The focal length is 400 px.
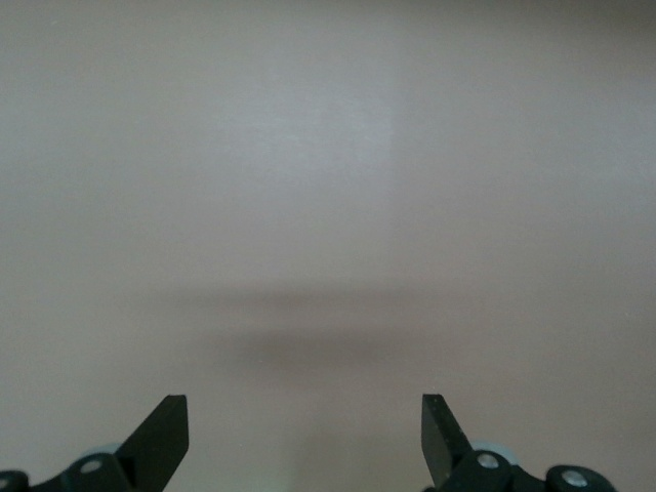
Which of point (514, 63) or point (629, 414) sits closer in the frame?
point (514, 63)

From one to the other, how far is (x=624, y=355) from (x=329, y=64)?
0.682 m

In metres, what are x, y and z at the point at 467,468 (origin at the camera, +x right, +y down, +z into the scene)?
(0.035, 0.056, 0.102)

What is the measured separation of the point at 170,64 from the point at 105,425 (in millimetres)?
577

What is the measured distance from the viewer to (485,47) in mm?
587

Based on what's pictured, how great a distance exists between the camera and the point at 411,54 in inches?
22.95

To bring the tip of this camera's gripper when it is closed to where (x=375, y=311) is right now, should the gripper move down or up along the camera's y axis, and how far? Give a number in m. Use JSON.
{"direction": "down", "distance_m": 0.035}

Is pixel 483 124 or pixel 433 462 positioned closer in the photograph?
pixel 433 462

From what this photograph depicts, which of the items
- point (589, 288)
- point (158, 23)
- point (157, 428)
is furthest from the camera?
point (589, 288)

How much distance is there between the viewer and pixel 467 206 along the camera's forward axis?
621 mm

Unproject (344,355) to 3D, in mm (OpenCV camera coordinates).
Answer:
(22, 170, 646)

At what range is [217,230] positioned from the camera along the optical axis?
1.993 feet

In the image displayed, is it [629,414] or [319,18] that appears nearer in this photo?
[319,18]

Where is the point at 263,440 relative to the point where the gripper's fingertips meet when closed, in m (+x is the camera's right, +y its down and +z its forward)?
(-0.102, 0.255, 0.496)

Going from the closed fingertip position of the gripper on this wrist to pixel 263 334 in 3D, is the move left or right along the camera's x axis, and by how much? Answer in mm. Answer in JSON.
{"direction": "left", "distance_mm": 97}

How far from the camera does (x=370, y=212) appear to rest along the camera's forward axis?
615mm

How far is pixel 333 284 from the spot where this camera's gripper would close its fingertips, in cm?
46.5

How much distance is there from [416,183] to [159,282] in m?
0.426

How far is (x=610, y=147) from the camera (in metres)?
0.618

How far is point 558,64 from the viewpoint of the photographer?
595 millimetres

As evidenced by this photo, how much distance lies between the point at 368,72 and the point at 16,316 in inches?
25.74

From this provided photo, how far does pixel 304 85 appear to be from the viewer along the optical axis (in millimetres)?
582

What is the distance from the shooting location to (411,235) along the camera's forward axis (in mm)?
623

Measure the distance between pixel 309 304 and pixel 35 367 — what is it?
1.458 ft

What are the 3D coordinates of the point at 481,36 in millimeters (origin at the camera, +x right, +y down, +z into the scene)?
(222, -317, 584)

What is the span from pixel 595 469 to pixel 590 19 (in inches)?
29.32

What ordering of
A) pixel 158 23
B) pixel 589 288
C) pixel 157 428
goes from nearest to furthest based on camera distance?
pixel 157 428, pixel 158 23, pixel 589 288
